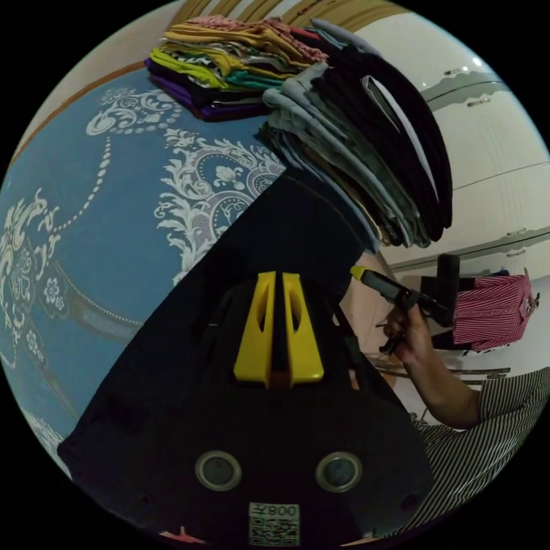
nearer of the spot at 408,219 and the spot at 129,272	the spot at 129,272
the spot at 383,317 z distance from camera	130.6 cm
the spot at 338,204 depth value	29.2 cm
further back: the spot at 357,329 or the spot at 274,132	the spot at 357,329
